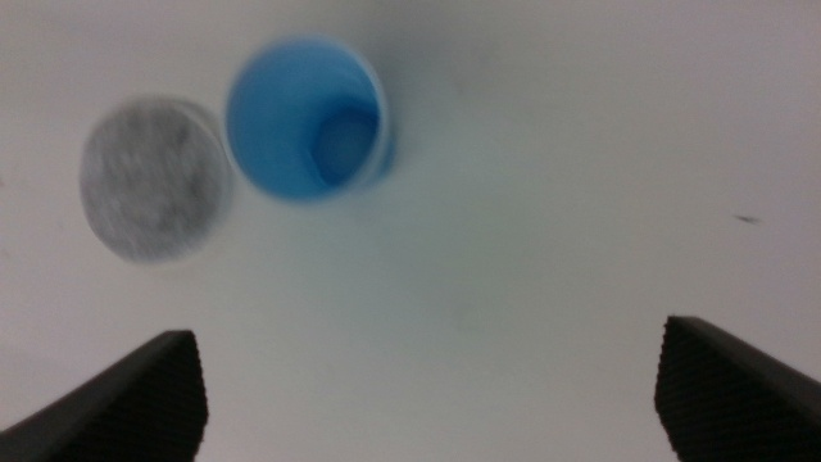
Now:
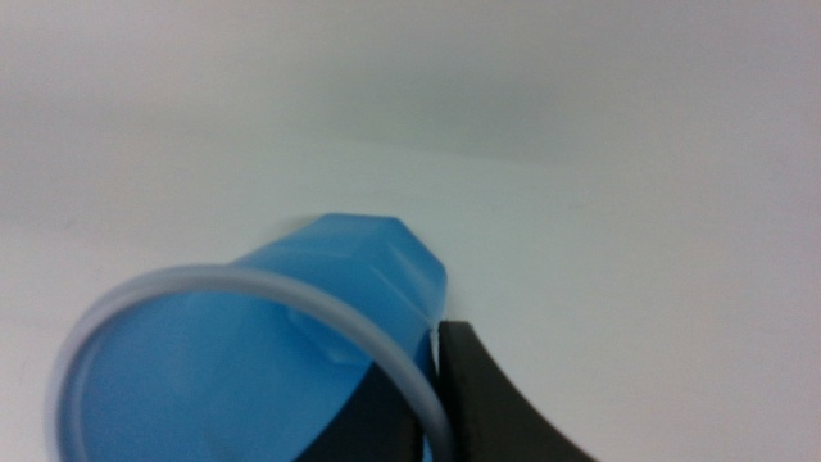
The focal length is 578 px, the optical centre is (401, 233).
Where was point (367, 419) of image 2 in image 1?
on the gripper
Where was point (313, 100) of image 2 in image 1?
[156, 21]
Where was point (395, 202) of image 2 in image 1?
[201, 93]
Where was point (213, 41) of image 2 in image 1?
out of view
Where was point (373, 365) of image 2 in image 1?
on the gripper
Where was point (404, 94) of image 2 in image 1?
[215, 21]
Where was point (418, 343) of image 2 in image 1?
on the gripper
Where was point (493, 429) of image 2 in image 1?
on the gripper
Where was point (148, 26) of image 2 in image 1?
out of view
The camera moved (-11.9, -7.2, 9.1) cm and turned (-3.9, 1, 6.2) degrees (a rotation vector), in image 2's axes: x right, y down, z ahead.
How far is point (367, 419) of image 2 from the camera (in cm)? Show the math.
In image 1: it moves with the camera, so can't triangulate
Depth by eye ≈ 8.3 cm
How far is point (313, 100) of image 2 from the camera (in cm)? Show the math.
In image 1: (156, 21)
Lens distortion: small
Without the rotation = (156, 21) rotated by (3.9, -1, -6.2) degrees = (113, 3)
Parallax in x = 113 - 313 = -200 px
Pixels from centre = 113 - 401 = -288 px
Depth = (focal length · move right - pixels from centre · move ahead) / parallax = (578 · (-11.9) - (-288) · 9.1) / (-200) = (-6878.2 - (-2620.8)) / (-200) = -4257.4 / (-200) = 21.3 cm
